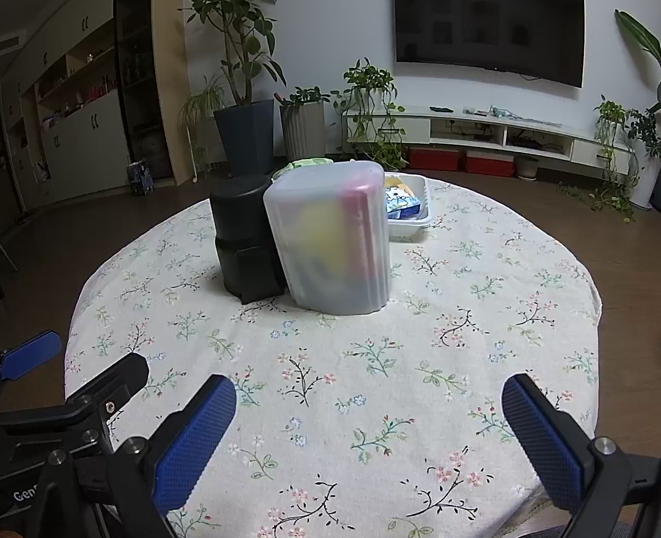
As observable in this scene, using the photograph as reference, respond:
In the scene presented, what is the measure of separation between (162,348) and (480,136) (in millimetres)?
2172

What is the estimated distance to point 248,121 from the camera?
6.190 feet

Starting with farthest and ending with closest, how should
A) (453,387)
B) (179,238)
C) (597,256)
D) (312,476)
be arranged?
(597,256) > (179,238) > (453,387) > (312,476)

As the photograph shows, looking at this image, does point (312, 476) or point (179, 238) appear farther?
point (179, 238)

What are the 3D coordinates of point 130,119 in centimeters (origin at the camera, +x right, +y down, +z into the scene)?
(-173.1, -127.1, 215.7)

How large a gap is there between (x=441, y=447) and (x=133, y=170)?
287.9cm

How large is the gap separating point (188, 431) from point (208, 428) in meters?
0.012

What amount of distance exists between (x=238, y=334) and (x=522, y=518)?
0.950 feet

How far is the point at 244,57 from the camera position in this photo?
182.5cm

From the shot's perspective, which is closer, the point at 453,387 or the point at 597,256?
the point at 453,387

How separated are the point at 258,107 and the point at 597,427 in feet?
7.468

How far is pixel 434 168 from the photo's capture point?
200.8 centimetres

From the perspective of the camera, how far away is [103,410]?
10.0cm

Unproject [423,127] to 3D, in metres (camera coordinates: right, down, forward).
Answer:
(0.541, -0.862, 1.769)

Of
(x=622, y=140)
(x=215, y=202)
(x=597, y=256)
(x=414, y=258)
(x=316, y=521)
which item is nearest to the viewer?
(x=316, y=521)

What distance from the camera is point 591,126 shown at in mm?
1613

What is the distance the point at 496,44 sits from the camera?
1.535 metres

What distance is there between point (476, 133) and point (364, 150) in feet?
2.569

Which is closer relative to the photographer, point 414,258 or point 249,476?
point 249,476

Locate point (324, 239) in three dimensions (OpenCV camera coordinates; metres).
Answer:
(-0.005, -0.025, 0.274)

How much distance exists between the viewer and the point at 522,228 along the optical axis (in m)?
0.421

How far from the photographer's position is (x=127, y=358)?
5.26 inches

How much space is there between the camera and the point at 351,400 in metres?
0.230
